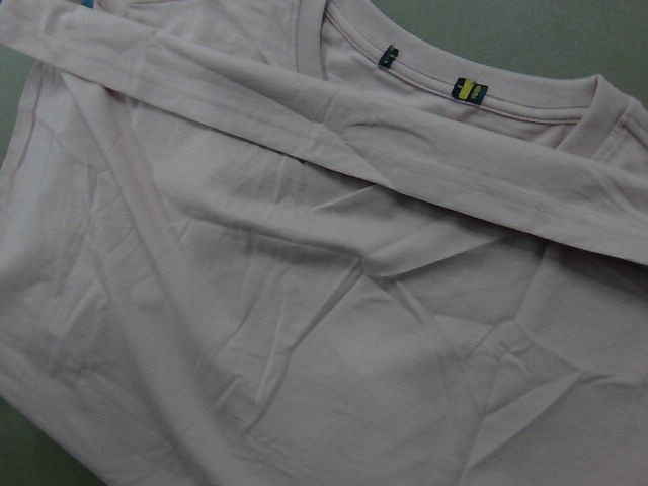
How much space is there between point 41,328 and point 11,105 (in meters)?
0.166

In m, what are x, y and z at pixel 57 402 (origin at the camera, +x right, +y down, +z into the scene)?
(-0.188, 0.113, 0.327)

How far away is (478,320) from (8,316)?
12.85 inches

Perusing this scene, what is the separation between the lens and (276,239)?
0.289 meters

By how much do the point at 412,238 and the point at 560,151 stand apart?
90 mm

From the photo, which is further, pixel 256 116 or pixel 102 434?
pixel 102 434

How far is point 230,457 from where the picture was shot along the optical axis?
0.295 metres

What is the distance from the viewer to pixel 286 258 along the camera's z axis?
287mm

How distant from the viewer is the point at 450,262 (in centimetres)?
26.2

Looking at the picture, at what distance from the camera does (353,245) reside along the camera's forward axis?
27.6 centimetres

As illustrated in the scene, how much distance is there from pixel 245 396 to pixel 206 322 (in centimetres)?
5.3

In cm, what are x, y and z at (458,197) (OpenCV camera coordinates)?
(7.4, -2.4, 26.0)

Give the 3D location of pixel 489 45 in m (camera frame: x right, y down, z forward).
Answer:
(0.091, -0.108, 0.258)

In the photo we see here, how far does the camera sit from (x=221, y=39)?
294mm

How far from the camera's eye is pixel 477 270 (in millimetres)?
258

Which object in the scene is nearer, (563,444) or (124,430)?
(563,444)

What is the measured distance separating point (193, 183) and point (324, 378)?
149 mm

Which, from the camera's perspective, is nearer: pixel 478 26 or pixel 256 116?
pixel 478 26

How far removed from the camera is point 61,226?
33.1cm

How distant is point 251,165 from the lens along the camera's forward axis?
295mm

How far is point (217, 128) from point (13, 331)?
212mm

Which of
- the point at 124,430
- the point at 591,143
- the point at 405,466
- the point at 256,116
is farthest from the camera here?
the point at 124,430

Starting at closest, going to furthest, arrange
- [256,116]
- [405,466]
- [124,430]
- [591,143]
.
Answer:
[591,143] → [405,466] → [256,116] → [124,430]
